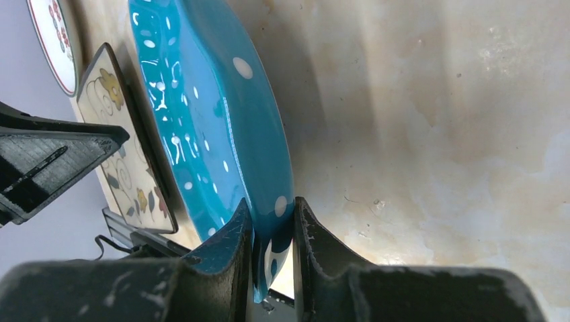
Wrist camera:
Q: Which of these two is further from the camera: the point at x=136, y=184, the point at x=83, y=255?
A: the point at x=83, y=255
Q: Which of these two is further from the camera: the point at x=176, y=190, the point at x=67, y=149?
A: the point at x=176, y=190
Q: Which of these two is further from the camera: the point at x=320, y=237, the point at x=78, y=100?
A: the point at x=78, y=100
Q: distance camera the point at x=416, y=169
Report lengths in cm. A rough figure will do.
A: 13cm
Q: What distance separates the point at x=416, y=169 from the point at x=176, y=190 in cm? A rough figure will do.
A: 26cm
